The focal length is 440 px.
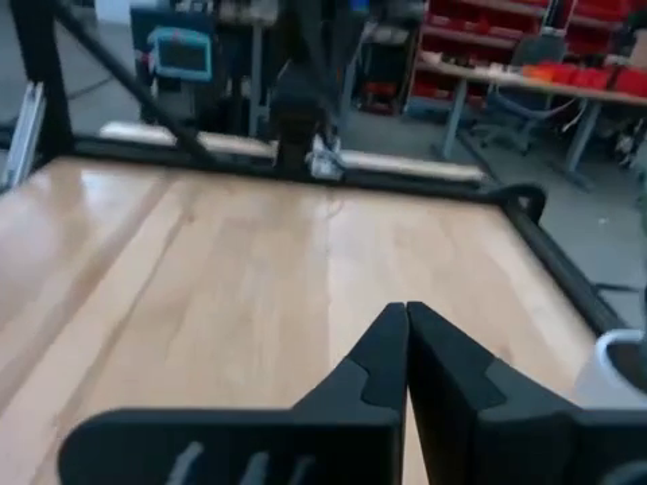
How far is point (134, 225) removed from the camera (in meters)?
0.563

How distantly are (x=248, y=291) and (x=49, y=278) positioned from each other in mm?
197

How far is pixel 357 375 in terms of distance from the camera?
0.067 meters

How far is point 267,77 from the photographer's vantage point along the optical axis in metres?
2.793

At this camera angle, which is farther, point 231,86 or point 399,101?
point 399,101

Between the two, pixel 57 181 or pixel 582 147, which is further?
pixel 582 147

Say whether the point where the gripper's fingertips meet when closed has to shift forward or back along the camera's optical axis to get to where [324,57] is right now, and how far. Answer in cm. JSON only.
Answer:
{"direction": "forward", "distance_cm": 25.6}

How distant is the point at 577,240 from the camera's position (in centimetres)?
259.0

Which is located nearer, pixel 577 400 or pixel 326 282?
pixel 577 400

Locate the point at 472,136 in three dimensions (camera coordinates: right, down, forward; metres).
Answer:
(1.420, -1.006, 4.047)

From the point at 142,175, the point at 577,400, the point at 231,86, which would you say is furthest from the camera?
the point at 231,86

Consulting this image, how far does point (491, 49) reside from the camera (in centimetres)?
357.6

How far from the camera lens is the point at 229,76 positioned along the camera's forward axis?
9.093 ft

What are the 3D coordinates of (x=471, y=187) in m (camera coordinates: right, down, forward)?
(0.265, -0.098, 0.763)

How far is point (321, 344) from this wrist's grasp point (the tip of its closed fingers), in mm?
321

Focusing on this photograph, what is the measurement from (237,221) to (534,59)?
375.6 centimetres

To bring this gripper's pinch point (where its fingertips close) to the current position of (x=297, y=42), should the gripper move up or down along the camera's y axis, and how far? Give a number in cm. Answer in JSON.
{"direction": "up", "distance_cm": 18.9}

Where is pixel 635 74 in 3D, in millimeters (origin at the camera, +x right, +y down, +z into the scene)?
(2217, -1195, 2906)

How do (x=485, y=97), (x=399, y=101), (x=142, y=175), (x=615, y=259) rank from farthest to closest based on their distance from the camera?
(x=399, y=101), (x=485, y=97), (x=615, y=259), (x=142, y=175)

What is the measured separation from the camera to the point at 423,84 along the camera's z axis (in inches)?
155.98

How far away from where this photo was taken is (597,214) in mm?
2945

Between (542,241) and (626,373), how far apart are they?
323 millimetres

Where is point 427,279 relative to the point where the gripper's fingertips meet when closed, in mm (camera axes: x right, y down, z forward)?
(110, 27, 425)

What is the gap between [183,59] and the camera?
2562mm

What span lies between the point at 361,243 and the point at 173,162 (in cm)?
34.5

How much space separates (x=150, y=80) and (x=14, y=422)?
2.732 m

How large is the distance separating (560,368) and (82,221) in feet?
1.874
